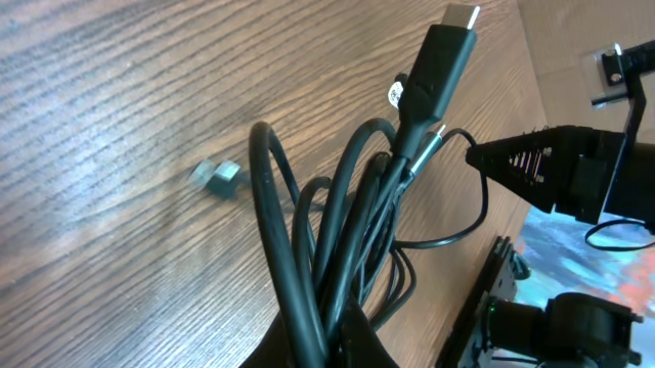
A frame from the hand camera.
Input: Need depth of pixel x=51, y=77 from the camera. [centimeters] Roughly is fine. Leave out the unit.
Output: 18
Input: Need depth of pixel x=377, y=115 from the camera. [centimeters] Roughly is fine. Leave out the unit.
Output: 37
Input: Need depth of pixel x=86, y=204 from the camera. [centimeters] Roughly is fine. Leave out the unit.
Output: 19
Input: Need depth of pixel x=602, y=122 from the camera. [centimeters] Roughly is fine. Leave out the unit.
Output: 73
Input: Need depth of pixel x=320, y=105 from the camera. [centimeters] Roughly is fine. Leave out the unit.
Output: 31
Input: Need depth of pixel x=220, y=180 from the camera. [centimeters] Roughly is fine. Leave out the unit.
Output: 24
